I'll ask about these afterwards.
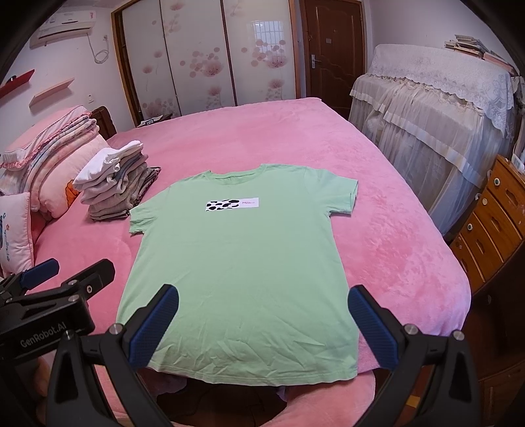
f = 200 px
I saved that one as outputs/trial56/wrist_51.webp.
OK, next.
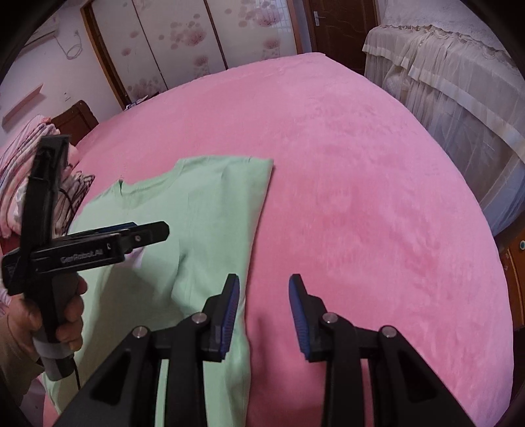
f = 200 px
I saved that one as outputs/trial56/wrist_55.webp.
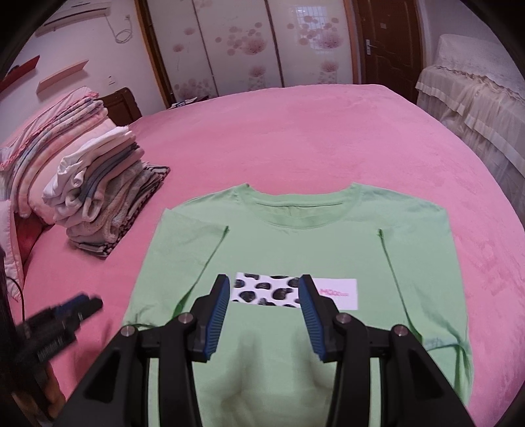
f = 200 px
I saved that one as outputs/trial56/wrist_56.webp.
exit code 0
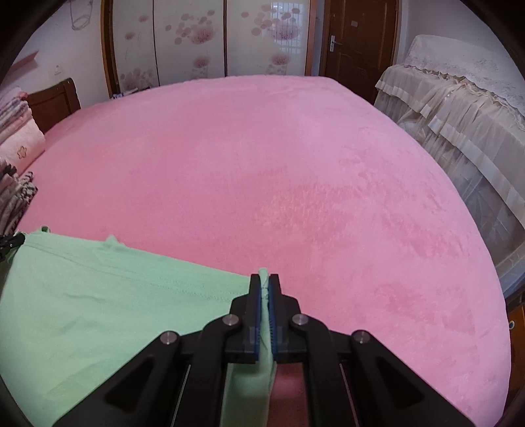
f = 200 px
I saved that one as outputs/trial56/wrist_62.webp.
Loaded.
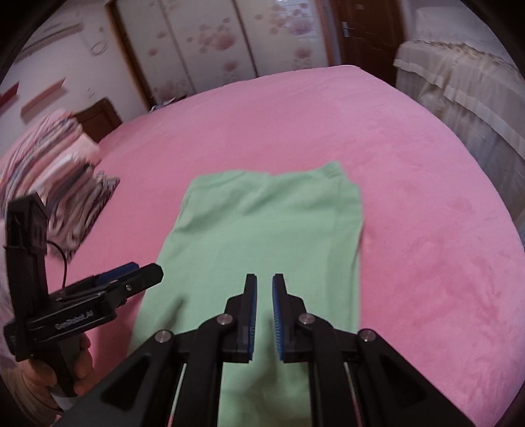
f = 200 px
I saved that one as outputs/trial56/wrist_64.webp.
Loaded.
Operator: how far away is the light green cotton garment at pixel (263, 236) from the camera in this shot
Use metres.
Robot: 0.197
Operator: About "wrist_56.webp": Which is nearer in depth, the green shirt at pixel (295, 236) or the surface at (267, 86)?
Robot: green shirt at pixel (295, 236)
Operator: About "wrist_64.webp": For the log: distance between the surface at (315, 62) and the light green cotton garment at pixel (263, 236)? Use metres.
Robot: 1.917
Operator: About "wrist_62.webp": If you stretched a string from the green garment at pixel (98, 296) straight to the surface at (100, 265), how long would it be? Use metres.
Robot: 0.029
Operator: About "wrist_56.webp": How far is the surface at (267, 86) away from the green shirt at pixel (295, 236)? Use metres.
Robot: 1.927
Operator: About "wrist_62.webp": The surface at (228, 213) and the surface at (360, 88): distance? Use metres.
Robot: 2.534
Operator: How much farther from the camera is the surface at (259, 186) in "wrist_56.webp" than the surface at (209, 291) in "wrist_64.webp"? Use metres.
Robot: 0.163
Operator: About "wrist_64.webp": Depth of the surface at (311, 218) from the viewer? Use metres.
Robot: 0.196
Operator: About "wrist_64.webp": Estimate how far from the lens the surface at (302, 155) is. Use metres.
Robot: 0.307
